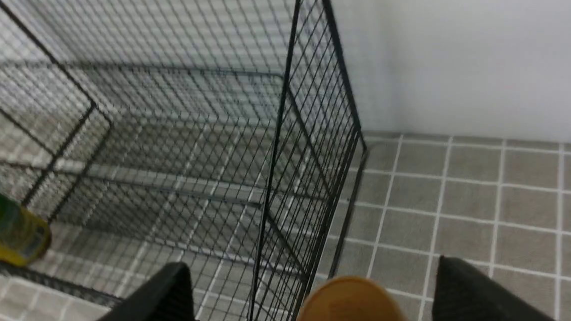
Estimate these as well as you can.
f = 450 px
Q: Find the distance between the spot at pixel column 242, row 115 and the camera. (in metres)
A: 0.541 m.
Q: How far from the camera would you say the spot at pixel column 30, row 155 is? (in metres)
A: Close to 0.650 m.
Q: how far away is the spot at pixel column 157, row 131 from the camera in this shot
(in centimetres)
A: Depth: 58.4 cm.
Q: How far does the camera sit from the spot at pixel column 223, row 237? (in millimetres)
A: Around 461 mm.
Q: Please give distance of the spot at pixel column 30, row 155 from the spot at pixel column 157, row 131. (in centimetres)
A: About 20.8 cm.
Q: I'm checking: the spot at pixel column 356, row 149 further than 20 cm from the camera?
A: yes
